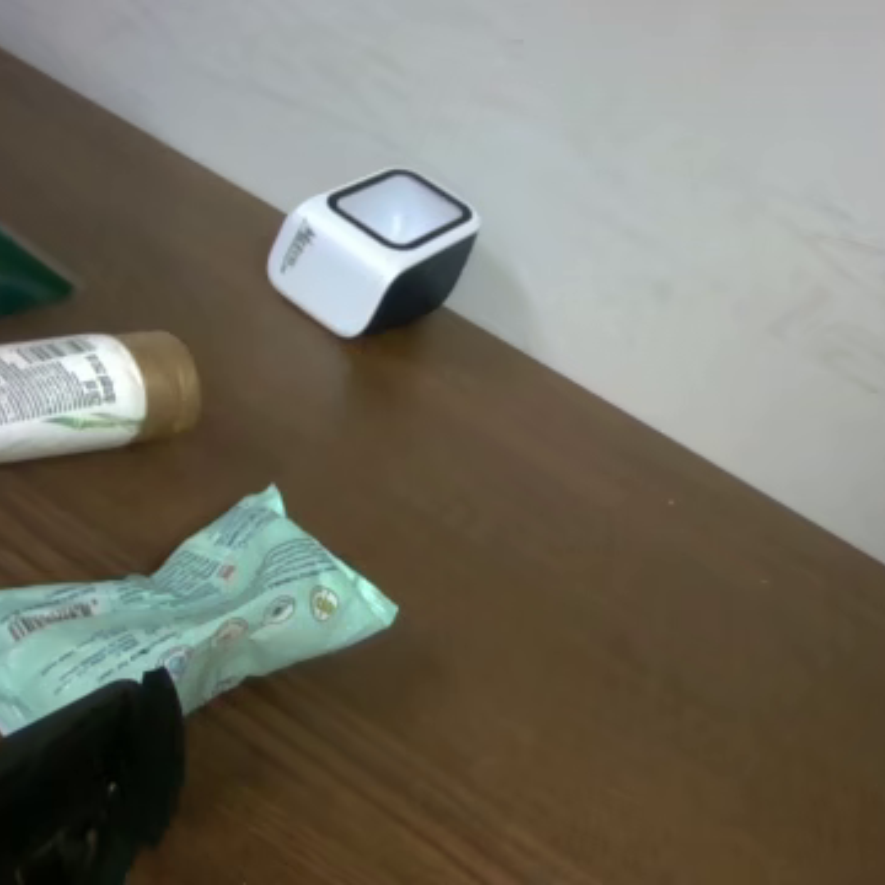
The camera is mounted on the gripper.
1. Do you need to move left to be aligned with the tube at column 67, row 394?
Yes.
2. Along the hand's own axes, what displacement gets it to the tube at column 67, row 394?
18.8cm to the left, then 3.9cm down, then 21.0cm forward.
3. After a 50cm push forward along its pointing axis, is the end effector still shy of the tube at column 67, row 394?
No.
